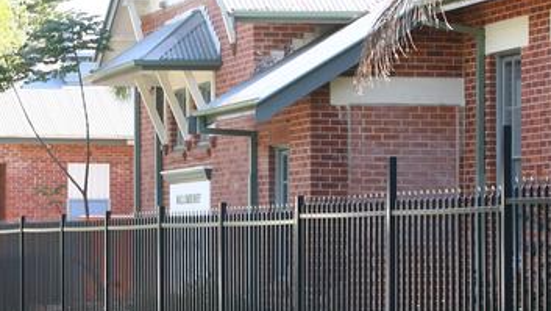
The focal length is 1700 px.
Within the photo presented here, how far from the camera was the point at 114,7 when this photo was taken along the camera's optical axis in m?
29.1

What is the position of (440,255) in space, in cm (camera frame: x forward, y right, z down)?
(1243, 121, 73)

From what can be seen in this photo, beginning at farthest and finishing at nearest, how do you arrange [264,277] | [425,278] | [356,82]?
1. [356,82]
2. [264,277]
3. [425,278]

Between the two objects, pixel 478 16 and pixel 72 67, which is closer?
pixel 478 16

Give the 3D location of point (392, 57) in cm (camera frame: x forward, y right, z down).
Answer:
(2021, 139, -116)

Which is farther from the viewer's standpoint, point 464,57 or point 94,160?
point 94,160

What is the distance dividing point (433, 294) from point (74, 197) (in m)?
32.7

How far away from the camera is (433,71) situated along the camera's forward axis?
20735 mm

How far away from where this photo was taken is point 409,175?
21056 millimetres

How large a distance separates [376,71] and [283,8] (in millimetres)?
4388

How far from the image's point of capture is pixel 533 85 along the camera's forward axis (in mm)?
18261

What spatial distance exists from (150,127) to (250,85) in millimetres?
7489

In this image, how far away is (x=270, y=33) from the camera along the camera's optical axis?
23.5 meters

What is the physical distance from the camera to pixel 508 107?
1941cm

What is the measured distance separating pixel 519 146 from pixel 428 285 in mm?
6543

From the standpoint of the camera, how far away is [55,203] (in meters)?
43.9

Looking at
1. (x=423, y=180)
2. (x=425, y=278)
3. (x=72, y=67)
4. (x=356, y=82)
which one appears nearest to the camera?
(x=425, y=278)

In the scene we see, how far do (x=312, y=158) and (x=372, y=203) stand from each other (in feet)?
25.0

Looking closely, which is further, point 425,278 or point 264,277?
point 264,277

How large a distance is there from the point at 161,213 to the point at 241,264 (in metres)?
1.98

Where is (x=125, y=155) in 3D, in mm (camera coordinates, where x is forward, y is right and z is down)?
(45226, -4003, -2)

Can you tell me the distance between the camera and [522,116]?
729 inches

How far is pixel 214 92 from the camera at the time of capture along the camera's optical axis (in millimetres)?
25026
